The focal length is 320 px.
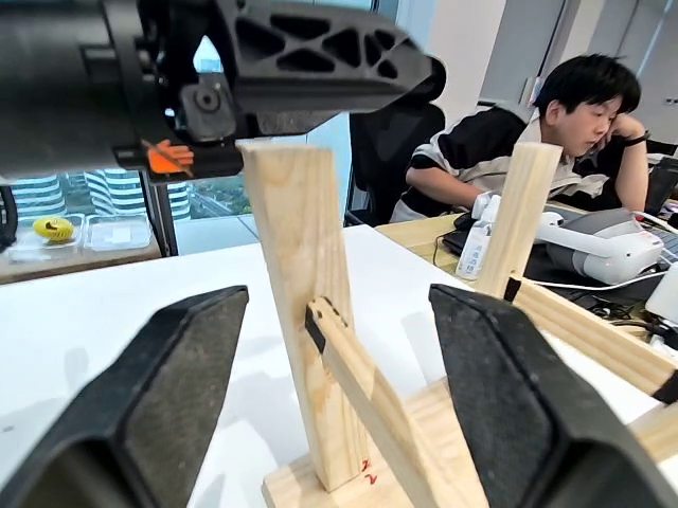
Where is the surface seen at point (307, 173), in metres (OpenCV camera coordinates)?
(-0.012, -0.039, 0.124)

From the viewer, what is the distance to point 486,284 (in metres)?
0.257

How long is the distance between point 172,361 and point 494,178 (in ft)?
3.488

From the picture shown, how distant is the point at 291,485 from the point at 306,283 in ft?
0.478

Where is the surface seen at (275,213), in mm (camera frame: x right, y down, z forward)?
(-24, -23, 123)

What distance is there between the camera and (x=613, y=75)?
818 mm

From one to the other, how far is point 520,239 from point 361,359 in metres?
0.188

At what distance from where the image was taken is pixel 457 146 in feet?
3.037

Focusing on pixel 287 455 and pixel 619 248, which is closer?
pixel 287 455

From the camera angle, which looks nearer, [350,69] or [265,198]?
[350,69]

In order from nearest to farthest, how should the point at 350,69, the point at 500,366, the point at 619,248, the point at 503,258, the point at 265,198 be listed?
the point at 500,366 < the point at 350,69 < the point at 265,198 < the point at 503,258 < the point at 619,248

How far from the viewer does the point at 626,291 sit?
499mm

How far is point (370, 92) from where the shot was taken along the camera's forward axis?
9.4 centimetres

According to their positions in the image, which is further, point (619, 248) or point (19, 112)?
point (619, 248)

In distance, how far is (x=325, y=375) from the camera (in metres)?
0.166

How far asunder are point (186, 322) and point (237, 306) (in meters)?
0.025

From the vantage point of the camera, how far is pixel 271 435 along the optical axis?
266 millimetres

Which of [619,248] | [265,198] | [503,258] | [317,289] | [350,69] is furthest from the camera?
[619,248]

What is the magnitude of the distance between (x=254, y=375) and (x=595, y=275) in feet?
1.750

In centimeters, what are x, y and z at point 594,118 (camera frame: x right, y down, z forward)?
(69.3, -42.1, 86.9)

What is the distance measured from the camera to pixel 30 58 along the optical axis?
0.078 metres

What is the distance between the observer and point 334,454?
18.9cm

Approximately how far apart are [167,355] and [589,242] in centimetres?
60.4
